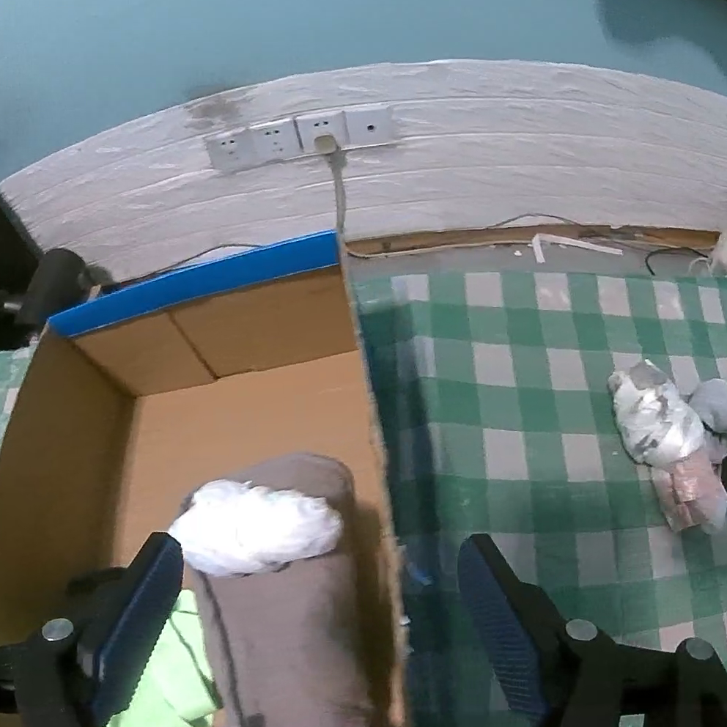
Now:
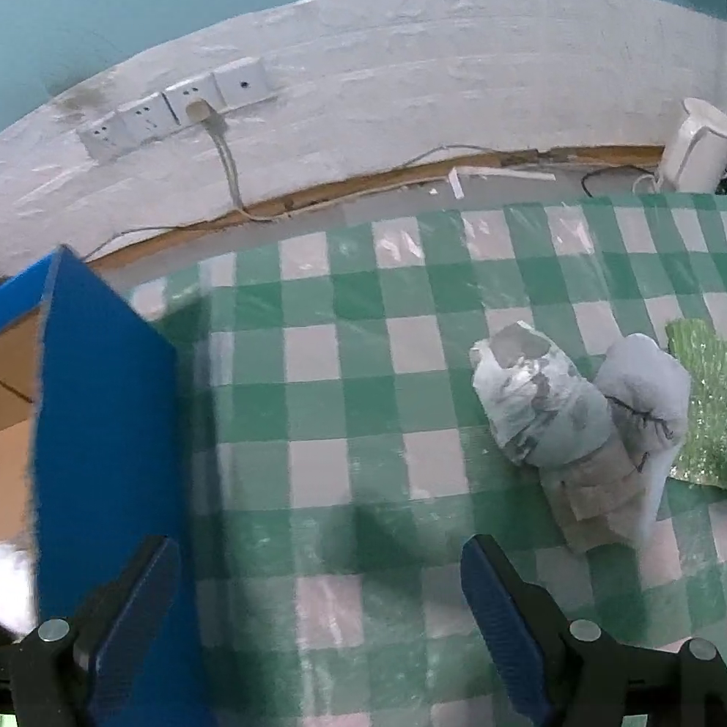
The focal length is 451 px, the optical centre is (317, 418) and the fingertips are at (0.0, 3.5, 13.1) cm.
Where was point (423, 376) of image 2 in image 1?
[572, 393]
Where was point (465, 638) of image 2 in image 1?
[605, 589]
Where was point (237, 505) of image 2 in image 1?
[447, 471]
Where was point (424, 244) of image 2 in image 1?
[571, 295]
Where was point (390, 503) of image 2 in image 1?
[554, 482]
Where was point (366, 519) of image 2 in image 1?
[538, 492]
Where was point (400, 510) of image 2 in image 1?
[561, 488]
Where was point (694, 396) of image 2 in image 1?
out of view
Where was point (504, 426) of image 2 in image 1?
[636, 431]
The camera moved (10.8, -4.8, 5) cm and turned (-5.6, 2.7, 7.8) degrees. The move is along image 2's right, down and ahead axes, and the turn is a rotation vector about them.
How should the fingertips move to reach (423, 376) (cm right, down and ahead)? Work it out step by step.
Match in image 1: (572, 393)
Lens distortion: too large to triangulate
Estimated depth ≈ 24.6 cm
Right of the camera = (x − centre x) × depth ÷ focal length = (423 − 317) × 24.6 ÷ 451 = 5.8 cm
Down from the camera = (y − centre y) × depth ÷ focal length = (376 − 418) × 24.6 ÷ 451 = -2.3 cm
Offset = (right, down, depth) − fingertips = (5.8, -2.3, 24.6) − (0.0, 3.5, 13.1) = (5.8, -5.8, 11.5) cm
Between the fingers? no
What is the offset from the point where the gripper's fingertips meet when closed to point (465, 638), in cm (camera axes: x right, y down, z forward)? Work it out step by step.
Match in image 1: (605, 589)
Lens distortion: large, but it mostly cancels out here
Without the rotation = (605, 589) rotated by (5.6, -2.7, -7.8) degrees = (585, 500)
Disparity in y = 500 − 638 = -138 px
Pixels from centre = 500 − 418 = 82 px
Depth = (focal length × move down − pixels from centre × move ahead) ÷ disparity = (451 × (-4.8) − 82 × 5) ÷ (-138) = (-2164.8 − 410) ÷ (-138) = -2574.8 ÷ (-138) = 18.7 cm
Right of the camera ≈ 6.9 cm
Down from the camera ≈ 10.5 cm
Offset = (right, down, depth) − fingertips = (6.9, 10.5, 18.7) − (0.0, 3.5, 13.1) = (6.9, 7.0, 5.6) cm
Between the fingers? no
